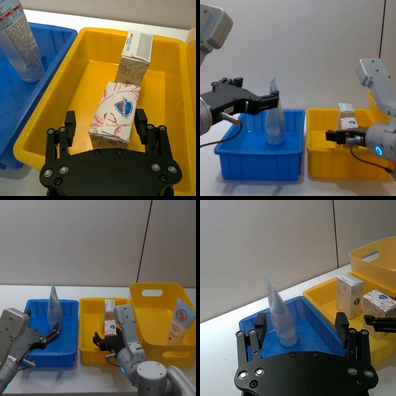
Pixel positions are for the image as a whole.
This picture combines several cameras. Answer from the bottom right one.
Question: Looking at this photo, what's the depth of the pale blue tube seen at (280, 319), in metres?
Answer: 0.324 metres from the camera.

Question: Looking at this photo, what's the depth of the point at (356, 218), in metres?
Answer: 0.614 metres from the camera.

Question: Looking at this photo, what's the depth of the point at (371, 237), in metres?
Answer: 0.687 metres from the camera.

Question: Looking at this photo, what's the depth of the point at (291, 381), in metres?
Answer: 0.103 metres from the camera.

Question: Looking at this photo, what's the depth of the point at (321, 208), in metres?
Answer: 0.532 metres from the camera.

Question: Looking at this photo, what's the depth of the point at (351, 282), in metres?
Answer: 0.371 metres from the camera.

